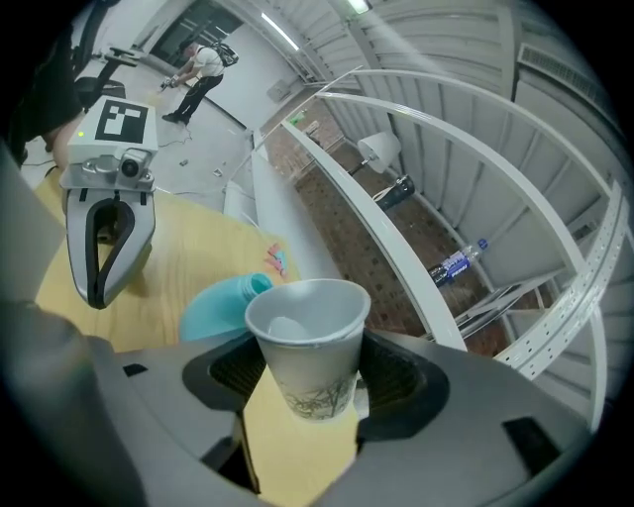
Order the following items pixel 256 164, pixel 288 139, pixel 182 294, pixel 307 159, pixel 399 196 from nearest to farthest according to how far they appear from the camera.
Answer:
1. pixel 182 294
2. pixel 399 196
3. pixel 256 164
4. pixel 307 159
5. pixel 288 139

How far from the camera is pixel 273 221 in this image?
0.791 metres

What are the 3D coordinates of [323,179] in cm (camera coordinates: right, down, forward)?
(10.0, -80.8, 151.2)

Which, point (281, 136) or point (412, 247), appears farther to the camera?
point (281, 136)

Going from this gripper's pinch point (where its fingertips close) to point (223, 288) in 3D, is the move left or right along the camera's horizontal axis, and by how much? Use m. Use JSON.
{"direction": "left", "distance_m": 0.071}

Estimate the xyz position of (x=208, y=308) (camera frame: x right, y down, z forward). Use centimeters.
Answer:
(-9.5, 4.9, 11.5)

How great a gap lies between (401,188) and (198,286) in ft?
2.109

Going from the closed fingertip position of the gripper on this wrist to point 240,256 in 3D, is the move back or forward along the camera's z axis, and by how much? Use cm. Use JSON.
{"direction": "forward", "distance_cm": 19.1}

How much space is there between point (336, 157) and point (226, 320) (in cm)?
184.0

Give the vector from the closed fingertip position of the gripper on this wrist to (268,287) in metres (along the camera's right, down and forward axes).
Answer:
(-0.033, -0.024, 0.022)

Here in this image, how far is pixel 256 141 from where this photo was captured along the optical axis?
3.376 m

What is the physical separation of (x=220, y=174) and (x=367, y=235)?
6.138ft

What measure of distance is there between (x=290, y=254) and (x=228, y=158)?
2.500 meters

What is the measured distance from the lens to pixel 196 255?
0.215m

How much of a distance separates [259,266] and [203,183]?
1.589 meters

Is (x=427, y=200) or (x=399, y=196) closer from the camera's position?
(x=399, y=196)

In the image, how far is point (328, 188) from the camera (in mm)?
1431

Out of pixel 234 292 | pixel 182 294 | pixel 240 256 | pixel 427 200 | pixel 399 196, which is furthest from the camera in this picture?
pixel 427 200

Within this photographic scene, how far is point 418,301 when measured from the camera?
27.1cm

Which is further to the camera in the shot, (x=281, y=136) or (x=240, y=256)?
(x=281, y=136)

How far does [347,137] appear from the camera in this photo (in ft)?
4.525

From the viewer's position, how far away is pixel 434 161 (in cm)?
52.1

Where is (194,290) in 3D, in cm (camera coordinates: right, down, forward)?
(-17.7, 5.4, 18.5)

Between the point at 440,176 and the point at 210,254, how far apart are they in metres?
0.941

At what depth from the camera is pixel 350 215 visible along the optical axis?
47.30 inches

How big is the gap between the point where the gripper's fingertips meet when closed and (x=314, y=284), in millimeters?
33

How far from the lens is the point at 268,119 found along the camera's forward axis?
3872mm
